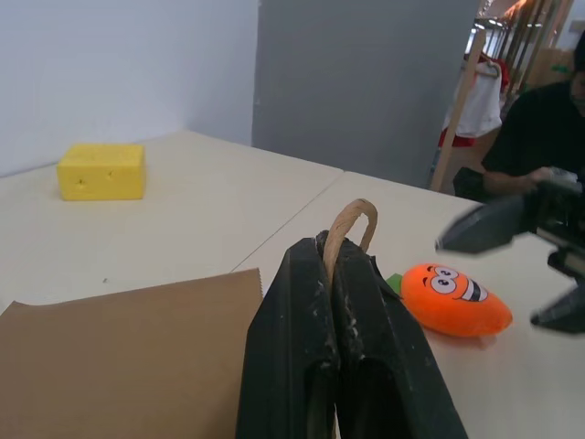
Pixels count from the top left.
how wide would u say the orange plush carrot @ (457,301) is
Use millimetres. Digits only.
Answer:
56
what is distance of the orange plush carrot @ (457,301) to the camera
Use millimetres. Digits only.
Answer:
298
